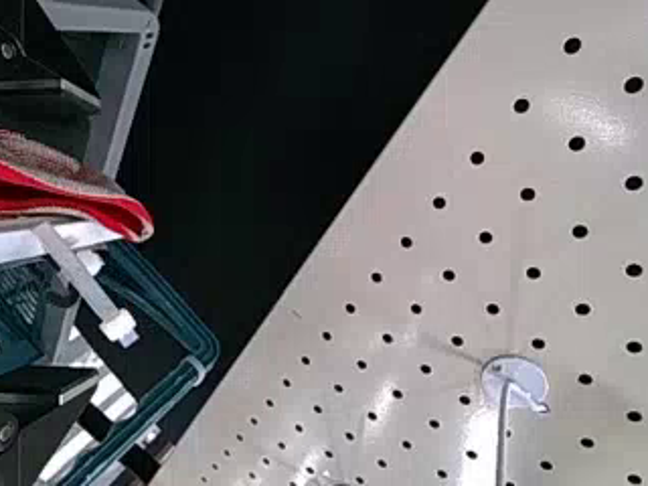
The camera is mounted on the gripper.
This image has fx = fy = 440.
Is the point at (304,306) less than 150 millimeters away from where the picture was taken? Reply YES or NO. NO
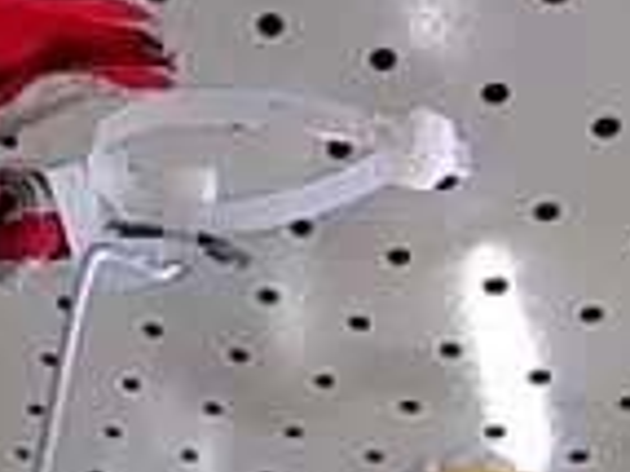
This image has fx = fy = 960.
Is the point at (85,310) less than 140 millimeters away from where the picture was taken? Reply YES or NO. NO
